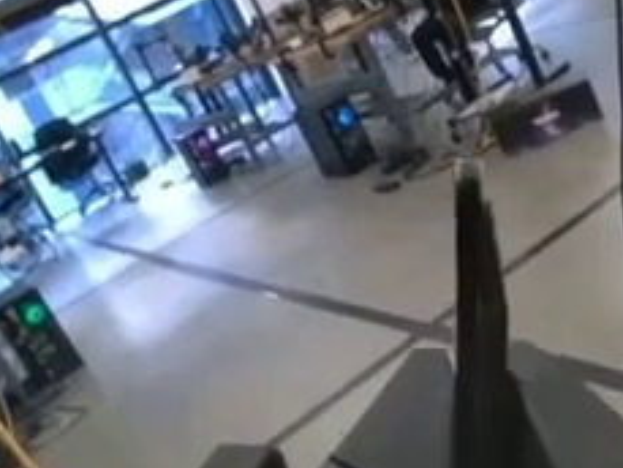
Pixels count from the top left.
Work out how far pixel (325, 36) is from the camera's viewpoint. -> I'd say 485.7 centimeters.
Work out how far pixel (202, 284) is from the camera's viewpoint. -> I'd say 482.4 centimeters.
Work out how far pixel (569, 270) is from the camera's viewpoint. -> I'd say 285.8 centimeters.
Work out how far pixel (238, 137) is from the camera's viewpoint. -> I'd say 595.3 centimeters.
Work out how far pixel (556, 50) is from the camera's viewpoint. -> I'd say 499.0 centimeters.
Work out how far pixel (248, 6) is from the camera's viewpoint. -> I'd say 589.1 centimeters.
